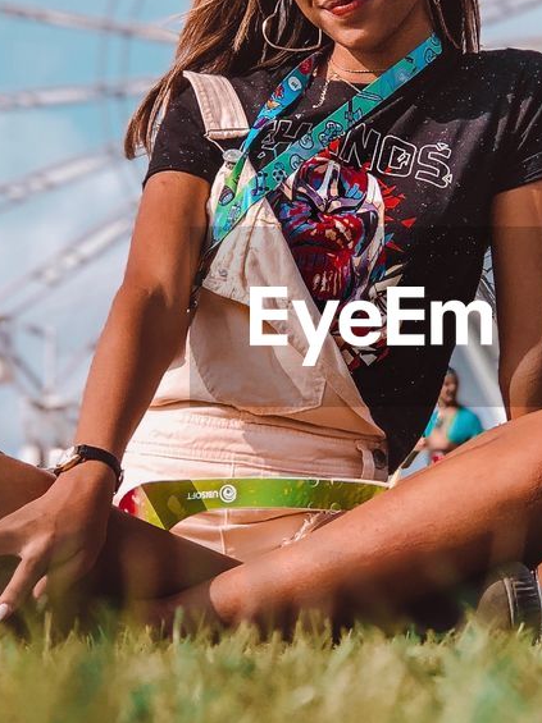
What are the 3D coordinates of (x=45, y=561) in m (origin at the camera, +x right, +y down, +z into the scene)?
(-0.27, 0.24, 2.27)

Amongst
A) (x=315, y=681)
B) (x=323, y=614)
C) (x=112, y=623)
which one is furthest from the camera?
(x=323, y=614)

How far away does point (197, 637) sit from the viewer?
2.26m

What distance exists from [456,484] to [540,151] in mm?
731

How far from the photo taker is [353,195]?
2.96m

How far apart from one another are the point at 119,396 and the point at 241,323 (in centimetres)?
29

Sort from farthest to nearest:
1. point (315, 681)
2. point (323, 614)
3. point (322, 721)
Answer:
point (323, 614) > point (315, 681) > point (322, 721)

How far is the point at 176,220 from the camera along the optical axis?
9.63 ft

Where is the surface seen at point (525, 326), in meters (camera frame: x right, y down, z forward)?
(0.41, -0.06, 2.95)

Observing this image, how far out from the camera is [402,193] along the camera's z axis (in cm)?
296

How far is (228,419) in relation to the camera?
9.29 ft

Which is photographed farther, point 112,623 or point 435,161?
point 435,161

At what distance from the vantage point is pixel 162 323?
9.23 ft

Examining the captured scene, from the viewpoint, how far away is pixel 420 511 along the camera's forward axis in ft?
8.32

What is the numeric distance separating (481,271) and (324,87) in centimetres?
41

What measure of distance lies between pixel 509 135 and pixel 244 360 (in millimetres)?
592

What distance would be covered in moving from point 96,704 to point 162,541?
1539mm

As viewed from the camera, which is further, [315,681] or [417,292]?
[417,292]

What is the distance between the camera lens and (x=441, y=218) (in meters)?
2.94

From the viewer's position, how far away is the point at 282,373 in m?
2.83

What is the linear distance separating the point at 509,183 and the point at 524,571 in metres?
0.78

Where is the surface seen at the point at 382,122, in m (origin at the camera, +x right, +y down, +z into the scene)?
(0.18, -0.40, 3.03)
